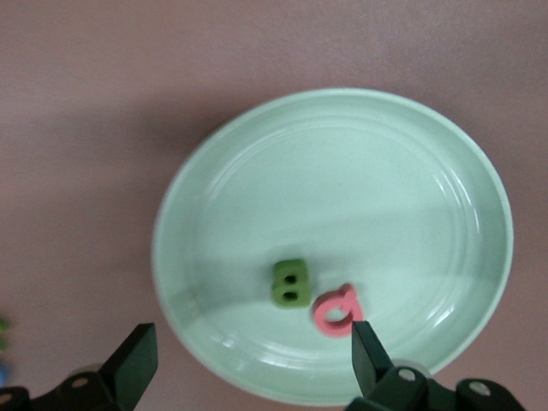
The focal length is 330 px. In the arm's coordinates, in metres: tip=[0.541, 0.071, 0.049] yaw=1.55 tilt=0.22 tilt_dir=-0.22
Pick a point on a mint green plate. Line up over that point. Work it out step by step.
Mint green plate: pixel (257, 128)
Going straight down, the gripper lands at: (261, 273)
Gap right in the image ~ 0.000 m
Gap up in the image ~ 0.093 m
Image right, in the arm's axes = (cos(yaw), sin(yaw)) = (cos(1.55), sin(1.55)) = (0.021, 1.000)
Image up, in the arm's axes = (-sin(yaw), cos(yaw)) = (-1.000, 0.021)
Move = gap right * image right + gap up * image up = 0.000 * (0.021, 1.000) + 0.093 * (-1.000, 0.021) = (-0.093, 0.002) m
New position = tip + move = (0.541, 0.071) + (-0.093, 0.002) = (0.448, 0.073) m
Distance to move = sqrt((-0.093)**2 + 0.002**2) = 0.093 m
Already lined up (within 0.02 m)? 0.093 >= 0.02, so no
